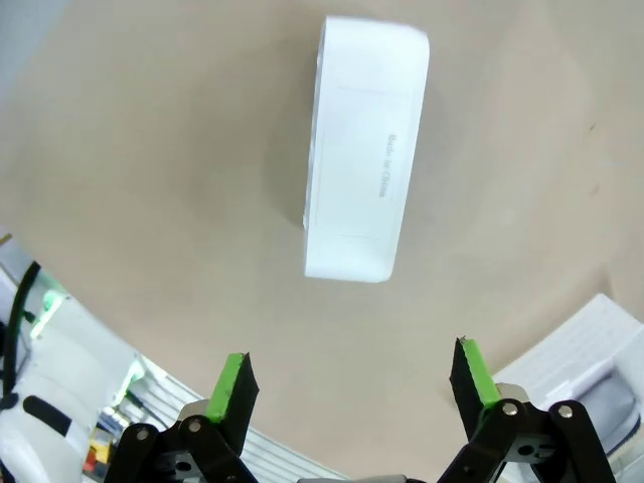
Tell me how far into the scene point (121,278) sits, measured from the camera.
~26.8cm
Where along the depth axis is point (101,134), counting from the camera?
~21.5cm
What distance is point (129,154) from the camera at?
~22.4cm
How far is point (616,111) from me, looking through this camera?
~22.2cm
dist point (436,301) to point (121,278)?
~26.3cm
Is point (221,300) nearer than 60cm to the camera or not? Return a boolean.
True
